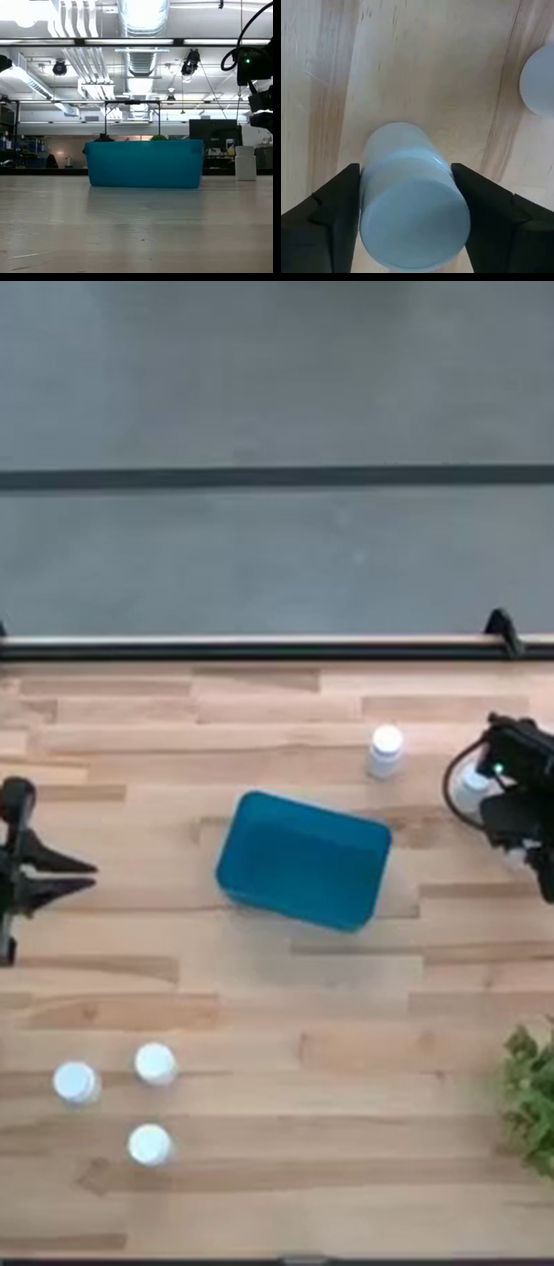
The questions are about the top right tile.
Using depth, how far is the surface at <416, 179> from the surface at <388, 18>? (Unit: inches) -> 4 in
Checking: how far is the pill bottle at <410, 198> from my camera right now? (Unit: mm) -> 74 mm
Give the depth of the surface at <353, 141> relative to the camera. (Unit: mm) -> 139 mm
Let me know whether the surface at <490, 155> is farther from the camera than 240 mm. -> No
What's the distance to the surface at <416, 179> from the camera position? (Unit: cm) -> 7 cm
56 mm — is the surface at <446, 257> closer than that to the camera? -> No
